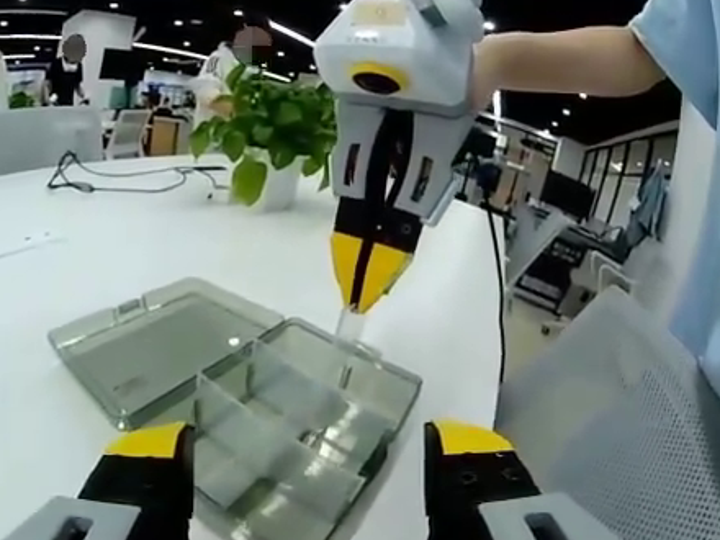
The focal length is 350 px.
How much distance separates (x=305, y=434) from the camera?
21.9 centimetres

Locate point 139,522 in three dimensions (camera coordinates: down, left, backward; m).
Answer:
(0.052, 0.042, -0.045)

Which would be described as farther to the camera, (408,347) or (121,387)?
(408,347)

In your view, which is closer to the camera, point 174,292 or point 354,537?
point 354,537

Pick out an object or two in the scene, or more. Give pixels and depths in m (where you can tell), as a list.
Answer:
- green leafy plant [267, 130]: 0.591 m
- clear divider [347, 351]

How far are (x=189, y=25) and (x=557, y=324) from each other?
20.212 ft

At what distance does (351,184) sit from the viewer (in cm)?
20.1

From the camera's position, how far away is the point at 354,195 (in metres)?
0.201

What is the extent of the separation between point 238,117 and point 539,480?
0.712 m

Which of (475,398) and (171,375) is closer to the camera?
(171,375)

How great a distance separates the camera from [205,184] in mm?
791

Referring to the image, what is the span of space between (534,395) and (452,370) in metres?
0.093

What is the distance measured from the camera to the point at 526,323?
2.462 m

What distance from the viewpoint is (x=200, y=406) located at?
18.4 centimetres

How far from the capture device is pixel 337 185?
0.671 ft

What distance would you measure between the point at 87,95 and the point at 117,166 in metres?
3.282

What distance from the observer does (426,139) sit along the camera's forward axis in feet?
0.592

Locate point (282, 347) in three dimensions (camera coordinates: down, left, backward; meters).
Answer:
(0.061, 0.060, -0.260)
